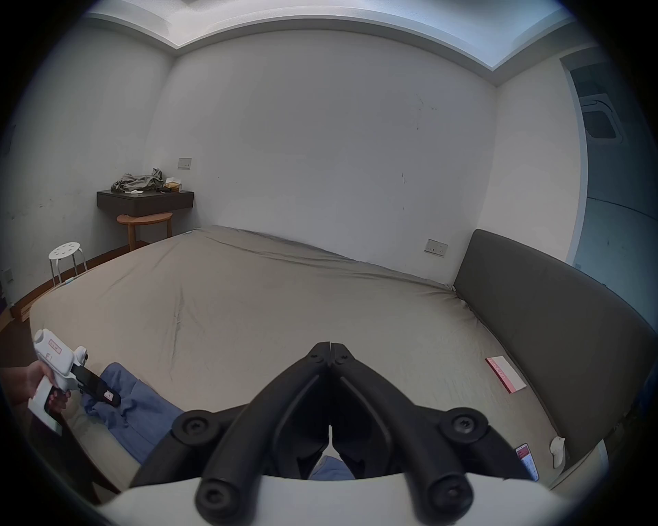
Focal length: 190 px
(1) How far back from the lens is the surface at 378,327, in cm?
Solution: 69.3cm
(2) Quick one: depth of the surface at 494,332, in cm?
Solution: 76.0cm
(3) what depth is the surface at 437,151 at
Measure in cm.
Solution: 107.3cm
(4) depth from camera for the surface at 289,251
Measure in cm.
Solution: 122.3cm
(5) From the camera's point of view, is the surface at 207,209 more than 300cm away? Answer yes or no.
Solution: no
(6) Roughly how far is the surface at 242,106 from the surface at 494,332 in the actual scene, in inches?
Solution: 88.6in
